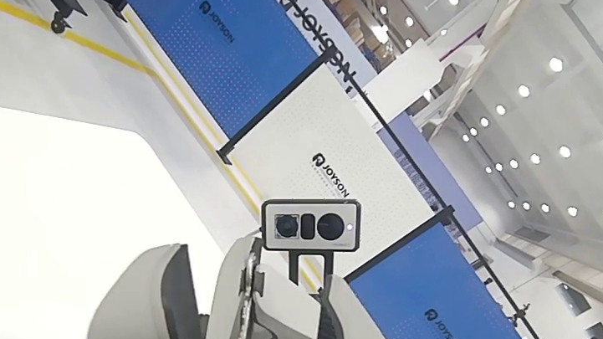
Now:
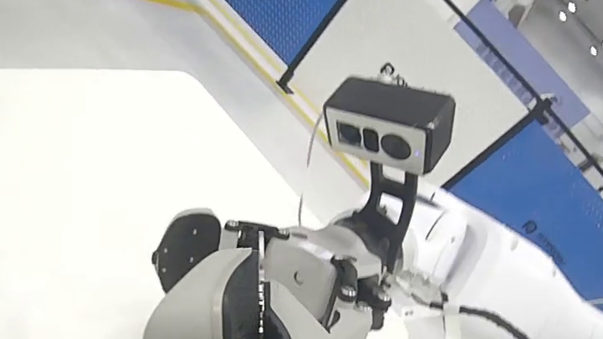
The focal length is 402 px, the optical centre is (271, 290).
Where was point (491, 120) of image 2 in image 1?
[402, 217]
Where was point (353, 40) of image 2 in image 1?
[291, 128]
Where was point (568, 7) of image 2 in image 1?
[470, 131]
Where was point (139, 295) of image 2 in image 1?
out of view
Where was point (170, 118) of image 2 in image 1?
[116, 174]
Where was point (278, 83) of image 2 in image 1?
[218, 152]
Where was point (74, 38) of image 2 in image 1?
[20, 73]
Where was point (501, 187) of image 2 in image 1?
[407, 277]
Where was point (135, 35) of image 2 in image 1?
[83, 83]
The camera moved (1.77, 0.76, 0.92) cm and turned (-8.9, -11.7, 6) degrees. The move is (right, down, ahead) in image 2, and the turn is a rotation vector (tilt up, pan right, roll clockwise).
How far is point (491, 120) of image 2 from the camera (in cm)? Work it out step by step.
Same point in image 1: (402, 217)
Lens distortion: small
With the camera's turn undone = (402, 217) rotated by (8.9, 11.7, -6) degrees = (496, 119)
Disparity in x = 496 - 491 = 5 px, too small to triangulate
Estimated depth ≈ 267.1 cm
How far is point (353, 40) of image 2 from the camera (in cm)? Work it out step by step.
Same point in image 1: (291, 128)
Lens distortion: small
With the camera's turn undone = (291, 128) rotated by (8.9, 11.7, -6) degrees = (358, 38)
Disparity in x = 358 - 353 = 5 px, too small to triangulate
Estimated depth ≈ 283.6 cm
